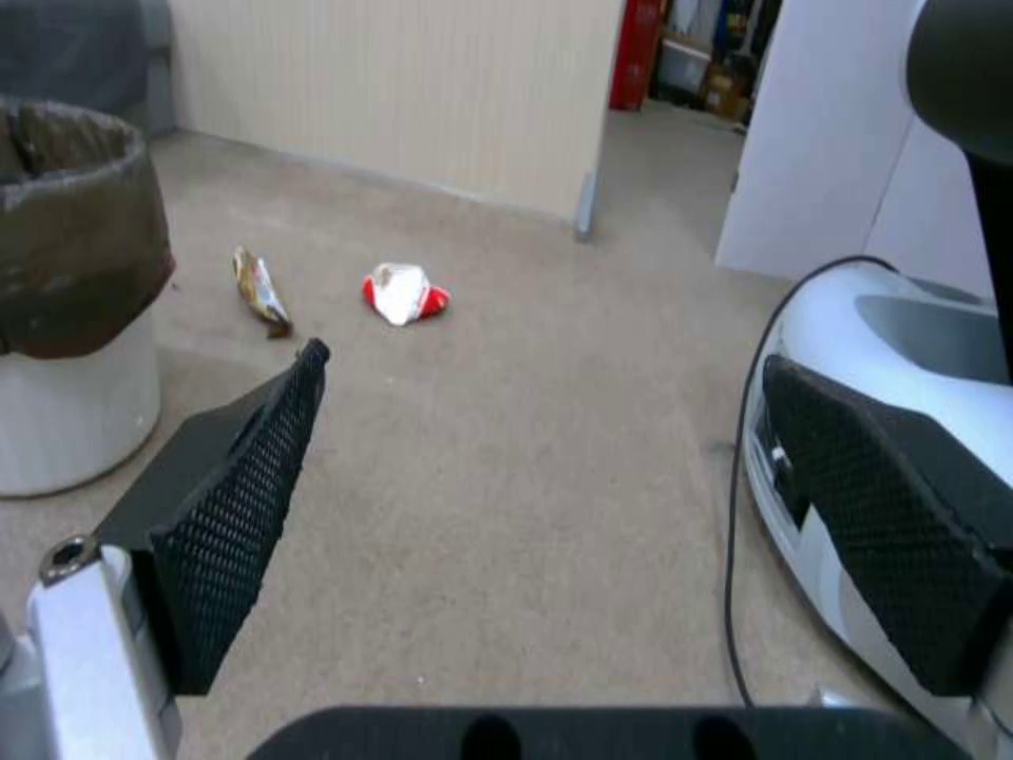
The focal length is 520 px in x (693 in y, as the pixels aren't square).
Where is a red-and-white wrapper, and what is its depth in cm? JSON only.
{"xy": [404, 292], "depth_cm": 94.6}
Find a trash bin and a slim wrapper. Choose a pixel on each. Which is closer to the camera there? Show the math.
Trash bin: at (63, 316), depth ≈ 48.5 cm
Slim wrapper: at (259, 289), depth ≈ 90.5 cm
Depths: 48.5 < 90.5
Closer to the camera: trash bin
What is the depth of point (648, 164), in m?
2.273
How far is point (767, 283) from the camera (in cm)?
141.0
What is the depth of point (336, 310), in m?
0.940
